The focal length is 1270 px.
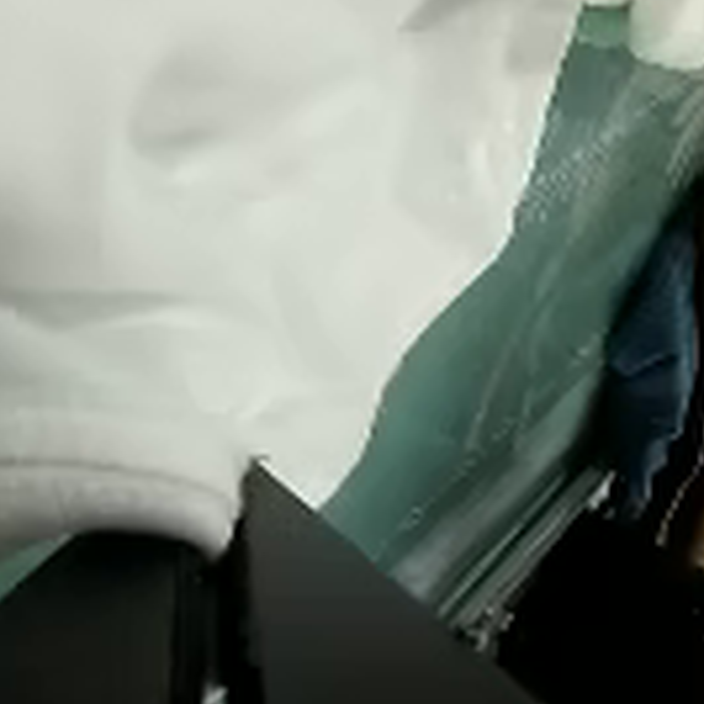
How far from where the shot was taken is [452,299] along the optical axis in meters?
0.362

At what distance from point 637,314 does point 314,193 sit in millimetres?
317

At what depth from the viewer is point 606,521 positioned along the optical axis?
0.590 metres

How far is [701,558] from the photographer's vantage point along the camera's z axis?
2.131 feet

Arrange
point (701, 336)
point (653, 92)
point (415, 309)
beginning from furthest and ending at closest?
1. point (701, 336)
2. point (653, 92)
3. point (415, 309)

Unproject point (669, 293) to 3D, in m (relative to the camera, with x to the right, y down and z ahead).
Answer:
(0.136, -0.025, 0.563)

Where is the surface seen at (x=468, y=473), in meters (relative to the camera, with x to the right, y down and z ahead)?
(0.042, 0.044, 0.466)

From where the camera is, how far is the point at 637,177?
49.3 centimetres

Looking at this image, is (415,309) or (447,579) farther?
(447,579)

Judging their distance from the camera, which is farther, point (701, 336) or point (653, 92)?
point (701, 336)

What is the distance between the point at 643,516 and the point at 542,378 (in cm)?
15.7

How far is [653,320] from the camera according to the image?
561 millimetres

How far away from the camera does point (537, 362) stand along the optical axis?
1.581 ft

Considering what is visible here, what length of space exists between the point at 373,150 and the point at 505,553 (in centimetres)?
29.6

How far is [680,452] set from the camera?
1.994 ft

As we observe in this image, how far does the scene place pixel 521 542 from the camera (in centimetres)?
55.7

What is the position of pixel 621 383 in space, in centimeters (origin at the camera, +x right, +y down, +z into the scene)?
(12.0, 1.4, 58.2)

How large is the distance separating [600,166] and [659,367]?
0.148 meters

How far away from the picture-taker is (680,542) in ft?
2.113

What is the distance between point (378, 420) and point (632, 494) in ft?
0.920

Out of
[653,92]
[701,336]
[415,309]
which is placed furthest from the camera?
[701,336]

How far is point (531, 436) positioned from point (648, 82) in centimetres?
15.1
